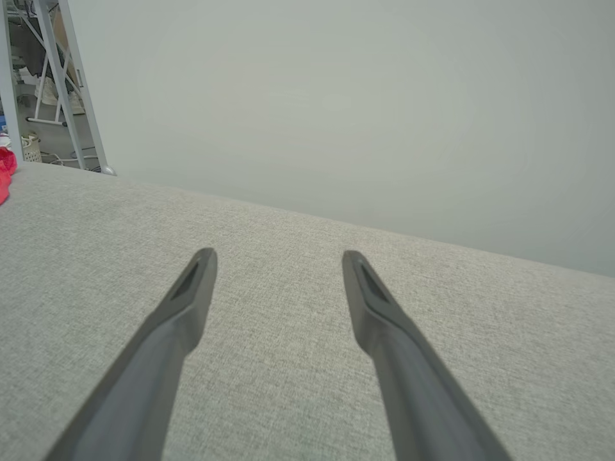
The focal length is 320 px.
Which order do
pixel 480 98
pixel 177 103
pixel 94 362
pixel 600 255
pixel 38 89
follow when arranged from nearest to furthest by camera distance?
pixel 94 362, pixel 480 98, pixel 600 255, pixel 177 103, pixel 38 89

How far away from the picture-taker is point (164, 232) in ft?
0.866

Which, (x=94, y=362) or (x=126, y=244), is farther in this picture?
(x=126, y=244)

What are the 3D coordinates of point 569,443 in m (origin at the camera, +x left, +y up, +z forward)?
(-0.119, -0.097, 0.150)

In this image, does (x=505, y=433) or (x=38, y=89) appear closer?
(x=505, y=433)

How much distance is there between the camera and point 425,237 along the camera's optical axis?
553 millimetres

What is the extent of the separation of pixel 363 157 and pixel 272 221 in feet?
0.875

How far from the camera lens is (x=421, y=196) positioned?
0.521 meters

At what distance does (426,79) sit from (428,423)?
0.468 metres

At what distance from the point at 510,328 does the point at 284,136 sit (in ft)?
1.403

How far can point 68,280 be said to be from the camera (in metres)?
0.197

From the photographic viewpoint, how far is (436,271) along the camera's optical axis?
0.264 metres

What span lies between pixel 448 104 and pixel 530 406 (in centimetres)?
39.2

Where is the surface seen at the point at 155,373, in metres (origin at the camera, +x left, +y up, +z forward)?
(0.032, -0.031, 0.063)

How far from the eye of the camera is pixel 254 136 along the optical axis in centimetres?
55.1

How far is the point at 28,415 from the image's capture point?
0.124 meters

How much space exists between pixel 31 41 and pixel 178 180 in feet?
7.211

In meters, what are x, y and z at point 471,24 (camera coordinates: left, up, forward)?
(-0.197, 0.250, 0.395)

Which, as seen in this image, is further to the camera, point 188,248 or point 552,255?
point 552,255

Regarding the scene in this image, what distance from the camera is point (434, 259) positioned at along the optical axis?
11.11 inches

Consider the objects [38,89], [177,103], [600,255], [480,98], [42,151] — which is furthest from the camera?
[38,89]

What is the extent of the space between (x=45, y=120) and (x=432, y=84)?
2.465 metres

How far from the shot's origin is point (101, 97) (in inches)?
23.85
